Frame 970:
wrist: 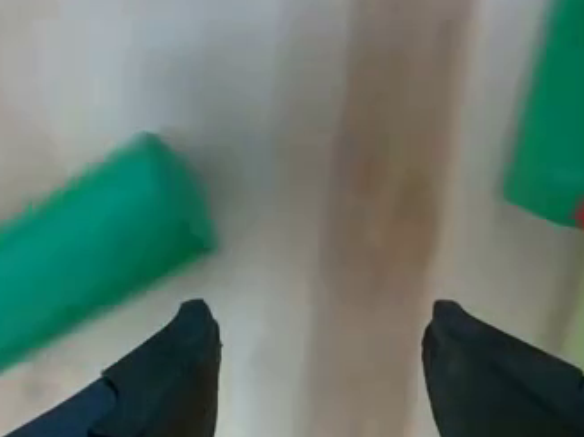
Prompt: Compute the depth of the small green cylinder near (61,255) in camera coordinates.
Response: 11.0 centimetres

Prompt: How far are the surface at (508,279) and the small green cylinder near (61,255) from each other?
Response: 10.4 centimetres

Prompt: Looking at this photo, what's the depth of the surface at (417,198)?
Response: 13.9 centimetres

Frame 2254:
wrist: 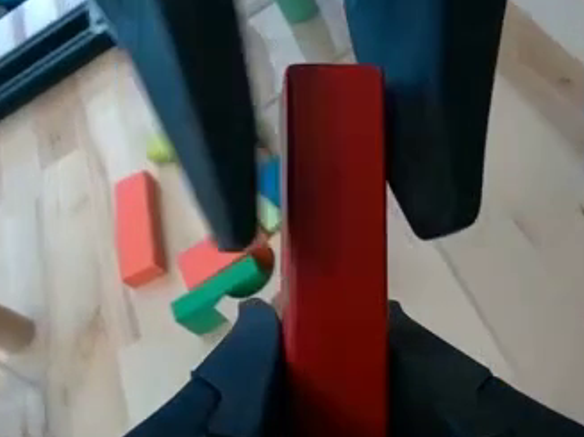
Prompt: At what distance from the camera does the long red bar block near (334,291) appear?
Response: 8.4 centimetres

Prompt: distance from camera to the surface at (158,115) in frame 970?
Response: 13.2 centimetres

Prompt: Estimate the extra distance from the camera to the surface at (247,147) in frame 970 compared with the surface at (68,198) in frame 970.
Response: 2.1 centimetres

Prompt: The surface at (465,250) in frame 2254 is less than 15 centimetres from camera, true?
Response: no

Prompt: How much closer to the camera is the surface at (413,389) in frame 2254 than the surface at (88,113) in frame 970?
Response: 5.8 centimetres

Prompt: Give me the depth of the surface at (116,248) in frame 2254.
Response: 41.7 centimetres

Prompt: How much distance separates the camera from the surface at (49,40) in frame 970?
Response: 12.7 centimetres

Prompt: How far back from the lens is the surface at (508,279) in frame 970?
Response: 14.5 centimetres

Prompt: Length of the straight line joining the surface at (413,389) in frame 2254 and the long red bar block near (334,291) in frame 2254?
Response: 1.8 centimetres

